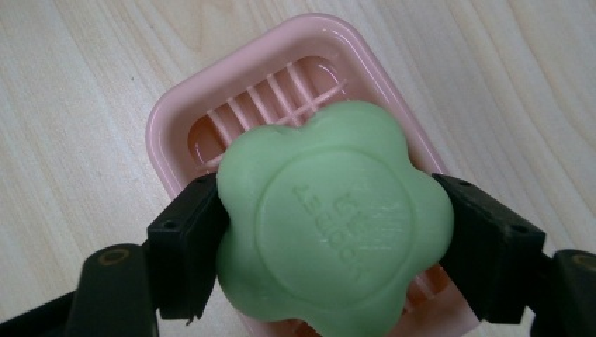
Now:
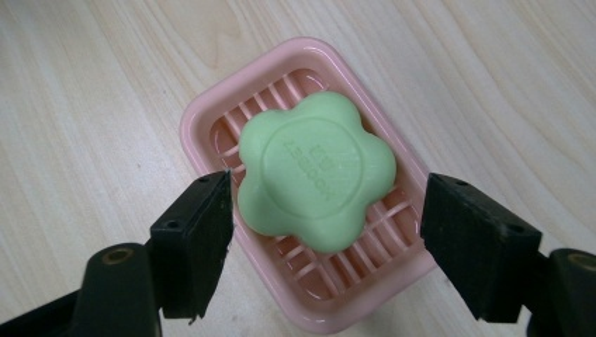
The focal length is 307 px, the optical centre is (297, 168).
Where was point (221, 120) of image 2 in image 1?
[204, 119]
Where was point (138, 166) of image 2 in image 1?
[98, 173]
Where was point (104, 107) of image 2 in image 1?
[54, 94]
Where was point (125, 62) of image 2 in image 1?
[81, 36]
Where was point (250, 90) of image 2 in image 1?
[243, 83]
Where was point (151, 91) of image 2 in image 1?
[115, 77]
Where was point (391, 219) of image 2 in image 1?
hidden
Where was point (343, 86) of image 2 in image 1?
[368, 84]
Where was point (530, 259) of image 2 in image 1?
on the gripper
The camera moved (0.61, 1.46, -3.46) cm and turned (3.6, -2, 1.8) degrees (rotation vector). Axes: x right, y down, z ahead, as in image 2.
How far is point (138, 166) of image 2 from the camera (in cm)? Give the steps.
Same point in image 1: (98, 173)
Lens distortion: small
With the camera's turn undone = (98, 173) rotated by (-3.6, 2, -1.8) degrees = (113, 198)
Disparity in y = 198 − 166 = 32 px
Pixels from centre = 198 − 168 = 30 px
Depth = (focal length × move down − pixels from centre × move ahead) / disparity = (307 × 1.46 − 30 × (-3.46)) / 32 = (448.22 − (-103.8)) / 32 = 552.02 / 32 = 17.3 cm
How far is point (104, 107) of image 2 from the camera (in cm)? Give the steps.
Same point in image 1: (54, 94)
Lens distortion: small
With the camera's turn undone = (54, 94) rotated by (-3.6, 2, -1.8) degrees = (72, 123)
Disparity in x = 72 − 104 = -32 px
Pixels from centre = 72 − 297 = -225 px
Depth = (focal length × move right − pixels from centre × move ahead) / disparity = (307 × 0.61 − (-225) × (-3.46)) / (-32) = (187.27 − 778.5) / (-32) = -591.23 / (-32) = 18.5 cm
